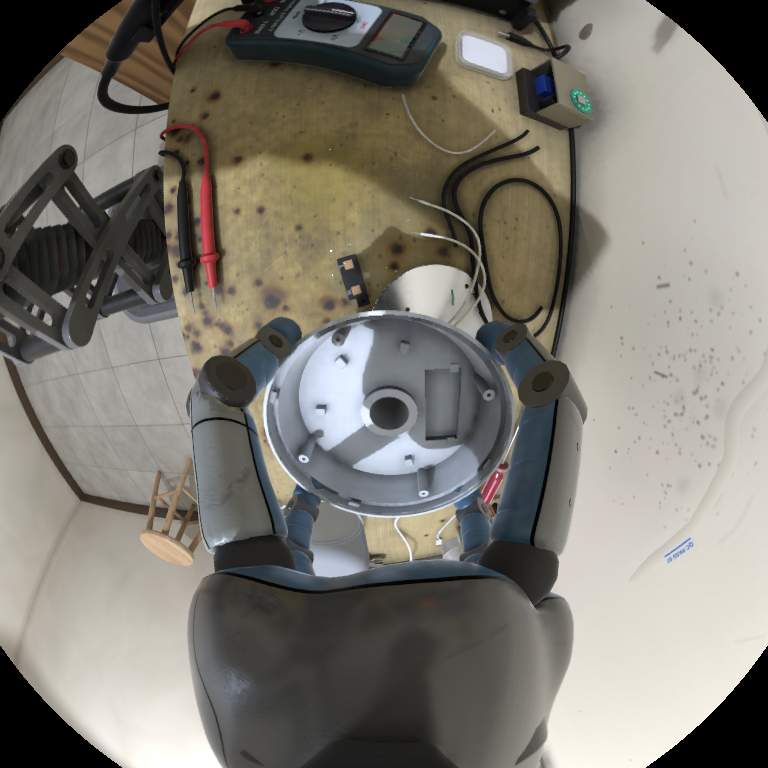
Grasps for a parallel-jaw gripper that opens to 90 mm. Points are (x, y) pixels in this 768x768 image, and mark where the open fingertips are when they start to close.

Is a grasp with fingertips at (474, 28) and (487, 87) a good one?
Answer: Yes

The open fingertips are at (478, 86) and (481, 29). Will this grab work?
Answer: Yes

